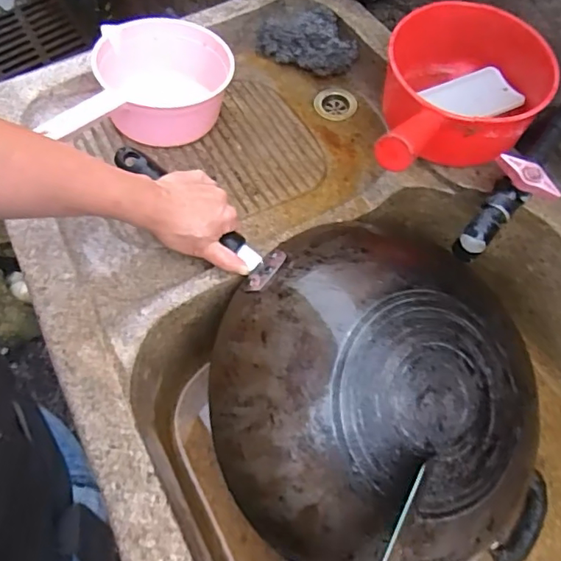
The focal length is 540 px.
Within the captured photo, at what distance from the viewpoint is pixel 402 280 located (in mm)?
525

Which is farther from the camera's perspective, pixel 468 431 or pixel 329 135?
pixel 329 135

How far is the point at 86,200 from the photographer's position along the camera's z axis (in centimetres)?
45.8

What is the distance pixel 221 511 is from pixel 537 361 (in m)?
0.43

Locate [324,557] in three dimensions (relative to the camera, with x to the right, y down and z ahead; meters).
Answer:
(0.038, 0.231, 0.528)

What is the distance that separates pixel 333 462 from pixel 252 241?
242 millimetres

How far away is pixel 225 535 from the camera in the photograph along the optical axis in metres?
0.68

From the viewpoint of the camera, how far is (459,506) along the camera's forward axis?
514 mm

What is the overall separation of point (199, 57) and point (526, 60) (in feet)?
1.43

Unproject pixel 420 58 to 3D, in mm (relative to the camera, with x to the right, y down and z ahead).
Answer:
(190, -300, 683)

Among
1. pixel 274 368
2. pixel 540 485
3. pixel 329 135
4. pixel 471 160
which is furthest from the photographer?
pixel 329 135

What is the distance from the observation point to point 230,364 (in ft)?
1.76

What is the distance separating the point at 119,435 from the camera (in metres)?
0.50

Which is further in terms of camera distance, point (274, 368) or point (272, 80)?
point (272, 80)

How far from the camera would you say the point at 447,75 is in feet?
2.19

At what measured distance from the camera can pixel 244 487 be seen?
53.7cm

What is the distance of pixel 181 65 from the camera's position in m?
0.73

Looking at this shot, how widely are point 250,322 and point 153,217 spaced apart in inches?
5.37

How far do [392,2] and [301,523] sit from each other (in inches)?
28.80

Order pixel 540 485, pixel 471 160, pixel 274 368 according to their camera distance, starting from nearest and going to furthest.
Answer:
pixel 274 368 < pixel 471 160 < pixel 540 485

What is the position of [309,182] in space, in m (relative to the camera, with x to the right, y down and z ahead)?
(0.038, -0.129, 0.684)

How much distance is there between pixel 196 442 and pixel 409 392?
0.33 metres

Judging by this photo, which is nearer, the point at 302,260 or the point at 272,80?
the point at 302,260
